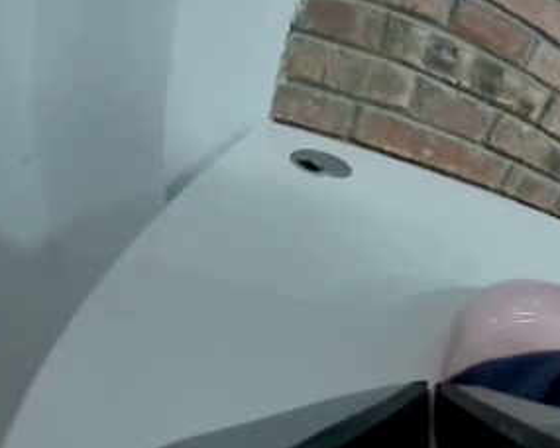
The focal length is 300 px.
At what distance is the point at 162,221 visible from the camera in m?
0.202

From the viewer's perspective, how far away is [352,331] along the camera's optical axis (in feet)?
0.487

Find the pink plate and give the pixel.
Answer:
(527, 325)

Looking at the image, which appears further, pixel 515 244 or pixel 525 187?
pixel 525 187

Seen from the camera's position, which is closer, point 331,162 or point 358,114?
point 331,162

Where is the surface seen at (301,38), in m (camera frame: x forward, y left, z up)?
(0.345, -0.010, 0.223)

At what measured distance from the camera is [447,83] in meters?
0.318

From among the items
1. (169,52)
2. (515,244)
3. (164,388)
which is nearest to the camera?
(164,388)

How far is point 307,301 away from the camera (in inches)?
6.43

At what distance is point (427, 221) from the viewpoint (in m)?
0.257

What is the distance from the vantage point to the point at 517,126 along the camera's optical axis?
31.1 cm

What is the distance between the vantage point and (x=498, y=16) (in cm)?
25.7

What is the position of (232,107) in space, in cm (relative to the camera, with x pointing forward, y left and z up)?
(31.0, 5.1, 11.5)

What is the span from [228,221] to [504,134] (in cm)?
37.1

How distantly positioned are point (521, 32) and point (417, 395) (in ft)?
1.402

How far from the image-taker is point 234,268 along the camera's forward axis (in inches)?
7.01

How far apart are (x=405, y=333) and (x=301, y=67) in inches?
13.23

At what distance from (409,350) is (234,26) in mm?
289
